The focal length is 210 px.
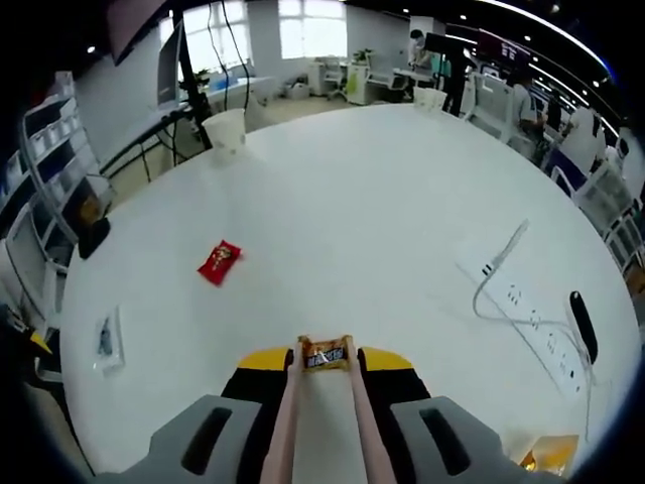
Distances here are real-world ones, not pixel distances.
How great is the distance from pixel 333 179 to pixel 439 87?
12.884ft

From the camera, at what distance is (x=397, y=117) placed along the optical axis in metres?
0.461

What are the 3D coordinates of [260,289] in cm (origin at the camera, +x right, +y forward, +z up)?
(-5.6, 17.6, -3.5)

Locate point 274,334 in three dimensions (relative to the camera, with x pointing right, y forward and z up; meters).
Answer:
(-0.039, 0.151, -0.065)

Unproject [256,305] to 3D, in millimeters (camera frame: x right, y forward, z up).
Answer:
(-58, 167, -46)

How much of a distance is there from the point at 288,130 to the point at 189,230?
297 mm

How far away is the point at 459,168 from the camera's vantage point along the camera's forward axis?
0.989 ft

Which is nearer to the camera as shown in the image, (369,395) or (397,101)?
(369,395)

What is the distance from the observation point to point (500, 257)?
186 millimetres

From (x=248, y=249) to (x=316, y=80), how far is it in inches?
178.01

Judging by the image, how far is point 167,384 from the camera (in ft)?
0.381

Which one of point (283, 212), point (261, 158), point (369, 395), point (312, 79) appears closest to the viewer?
point (369, 395)

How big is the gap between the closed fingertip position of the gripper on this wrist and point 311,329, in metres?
0.035

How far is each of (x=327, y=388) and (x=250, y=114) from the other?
8.312ft

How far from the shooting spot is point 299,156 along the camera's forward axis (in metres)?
0.315

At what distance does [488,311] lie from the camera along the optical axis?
151 millimetres

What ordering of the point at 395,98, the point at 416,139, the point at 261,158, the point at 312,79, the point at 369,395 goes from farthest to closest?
the point at 312,79, the point at 395,98, the point at 416,139, the point at 261,158, the point at 369,395

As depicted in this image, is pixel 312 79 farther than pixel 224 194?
Yes

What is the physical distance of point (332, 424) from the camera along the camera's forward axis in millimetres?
109

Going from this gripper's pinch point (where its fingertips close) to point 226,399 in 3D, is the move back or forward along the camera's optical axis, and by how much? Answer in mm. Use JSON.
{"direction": "back", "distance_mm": 76}

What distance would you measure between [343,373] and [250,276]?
0.114 m

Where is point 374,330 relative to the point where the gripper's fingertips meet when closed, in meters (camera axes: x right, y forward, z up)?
(0.026, 0.024, -0.006)

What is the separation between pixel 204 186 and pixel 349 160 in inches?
8.95

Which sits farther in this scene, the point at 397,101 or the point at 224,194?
the point at 397,101

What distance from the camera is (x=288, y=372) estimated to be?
3.08 inches

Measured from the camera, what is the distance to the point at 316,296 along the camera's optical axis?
0.171 m

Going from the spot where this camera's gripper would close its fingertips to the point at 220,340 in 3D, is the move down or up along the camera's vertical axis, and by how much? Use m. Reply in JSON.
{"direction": "down", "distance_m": 0.018}
